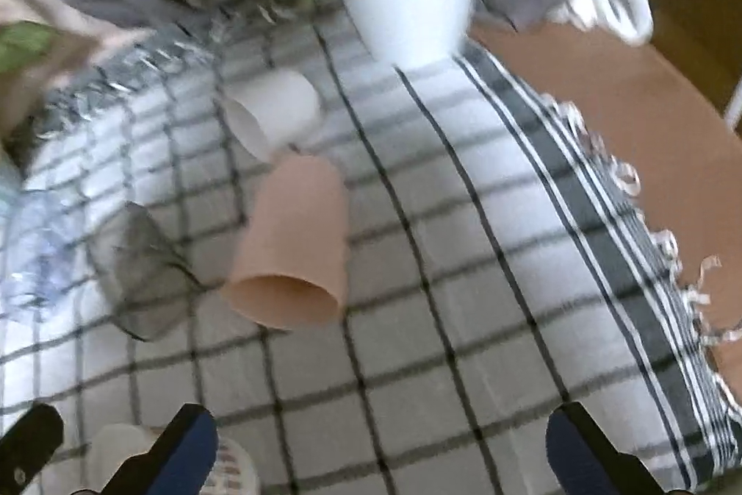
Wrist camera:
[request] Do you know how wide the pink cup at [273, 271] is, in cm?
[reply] 6.6 centimeters
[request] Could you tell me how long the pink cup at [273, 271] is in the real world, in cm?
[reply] 12.0 centimeters
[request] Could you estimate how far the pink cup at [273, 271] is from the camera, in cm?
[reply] 24.7 centimeters
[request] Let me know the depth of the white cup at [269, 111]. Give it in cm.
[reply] 33.7 centimeters
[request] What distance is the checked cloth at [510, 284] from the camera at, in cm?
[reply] 29.9 centimeters
